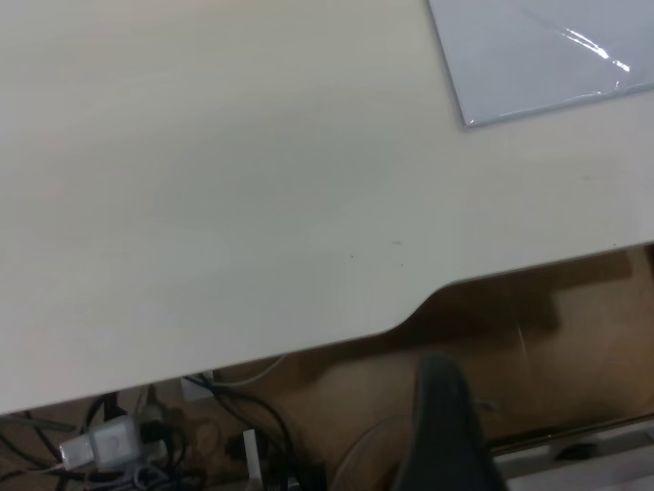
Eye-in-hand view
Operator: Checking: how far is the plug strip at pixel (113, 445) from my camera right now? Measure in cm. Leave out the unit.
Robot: 107.1
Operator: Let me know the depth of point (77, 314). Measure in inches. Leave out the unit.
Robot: 17.4
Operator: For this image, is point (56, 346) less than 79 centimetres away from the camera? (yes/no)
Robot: Yes.
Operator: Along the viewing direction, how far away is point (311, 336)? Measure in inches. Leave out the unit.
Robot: 17.3
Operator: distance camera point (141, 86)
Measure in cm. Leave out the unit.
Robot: 47.5
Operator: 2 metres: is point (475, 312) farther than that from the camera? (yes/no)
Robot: No.
